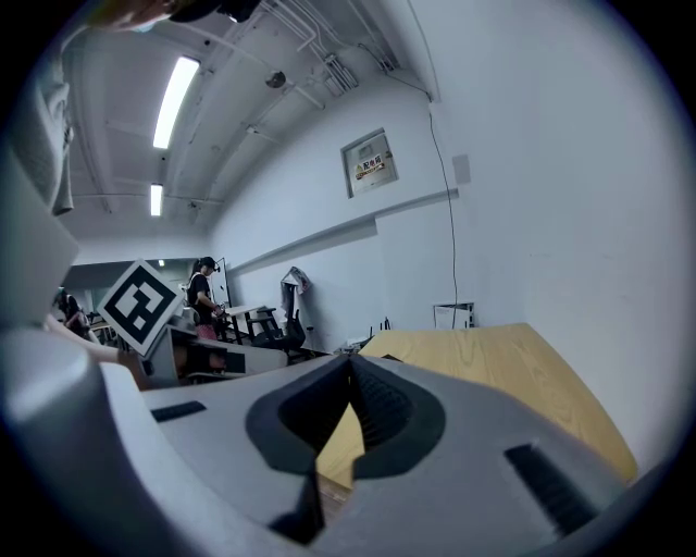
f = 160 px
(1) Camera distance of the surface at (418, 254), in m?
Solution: ~1.13 m
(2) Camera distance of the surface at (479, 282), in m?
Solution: ~0.91 m
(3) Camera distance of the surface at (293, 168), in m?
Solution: ~1.67 m
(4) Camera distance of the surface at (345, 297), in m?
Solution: ~1.59 m
